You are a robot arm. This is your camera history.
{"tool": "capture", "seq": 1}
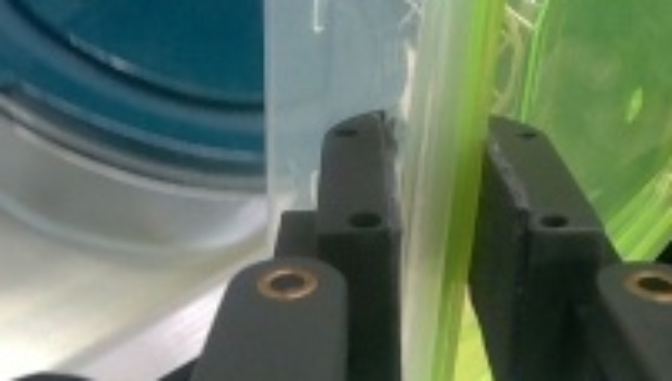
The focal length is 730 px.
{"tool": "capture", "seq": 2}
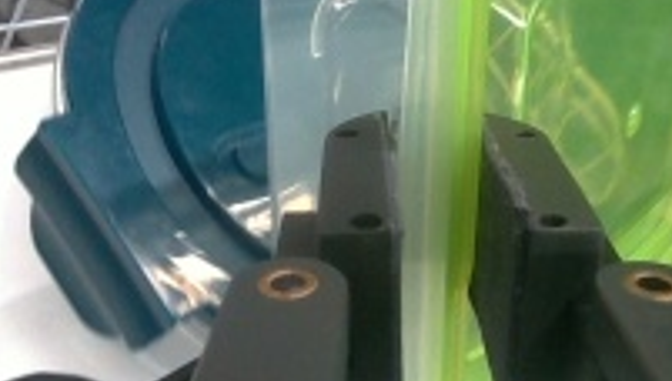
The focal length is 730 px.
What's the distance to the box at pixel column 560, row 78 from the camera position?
18.5 centimetres
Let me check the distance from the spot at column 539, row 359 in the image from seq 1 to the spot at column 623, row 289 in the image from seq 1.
1.6 centimetres
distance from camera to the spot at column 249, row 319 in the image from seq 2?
7.1 centimetres
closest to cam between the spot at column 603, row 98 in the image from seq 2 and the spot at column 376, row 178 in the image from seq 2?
the spot at column 376, row 178 in the image from seq 2
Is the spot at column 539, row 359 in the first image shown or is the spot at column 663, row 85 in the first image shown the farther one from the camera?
the spot at column 663, row 85 in the first image shown
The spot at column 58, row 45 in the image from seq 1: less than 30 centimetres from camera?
yep
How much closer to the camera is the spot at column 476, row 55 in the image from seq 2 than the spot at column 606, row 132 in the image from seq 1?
10.5 centimetres
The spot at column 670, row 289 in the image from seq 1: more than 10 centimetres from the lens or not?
nope
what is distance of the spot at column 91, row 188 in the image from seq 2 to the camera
15.6 centimetres
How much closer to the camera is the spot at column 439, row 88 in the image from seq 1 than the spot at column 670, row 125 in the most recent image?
11.4 centimetres
